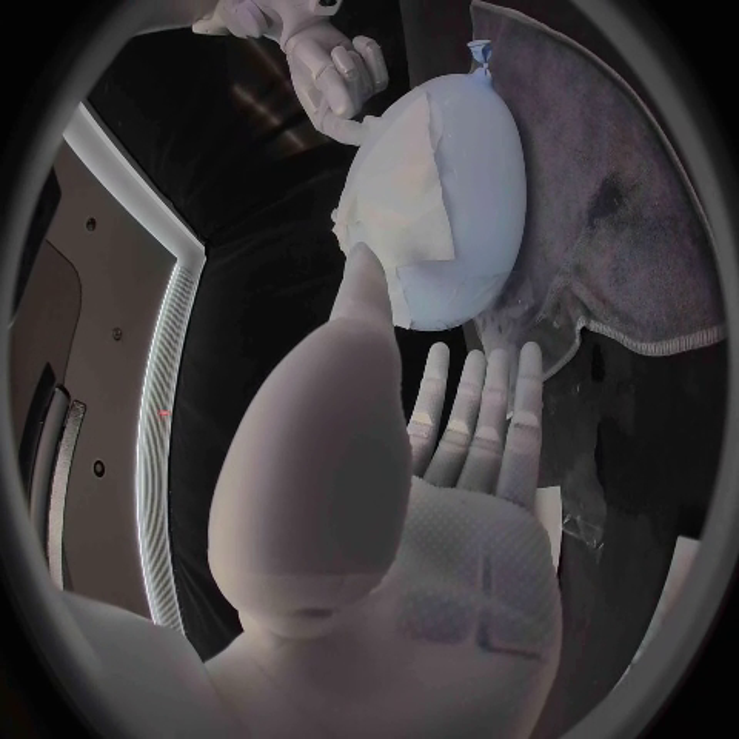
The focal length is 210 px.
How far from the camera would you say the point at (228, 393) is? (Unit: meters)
Roughly 0.931 meters

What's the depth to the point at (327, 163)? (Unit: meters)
Roughly 0.936 meters

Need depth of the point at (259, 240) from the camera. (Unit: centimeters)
Roughly 107.8 centimeters

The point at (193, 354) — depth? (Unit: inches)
Roughly 42.2 inches

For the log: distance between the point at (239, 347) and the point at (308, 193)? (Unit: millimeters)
Roughly 786 millimeters

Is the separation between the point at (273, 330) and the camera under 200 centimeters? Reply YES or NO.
YES

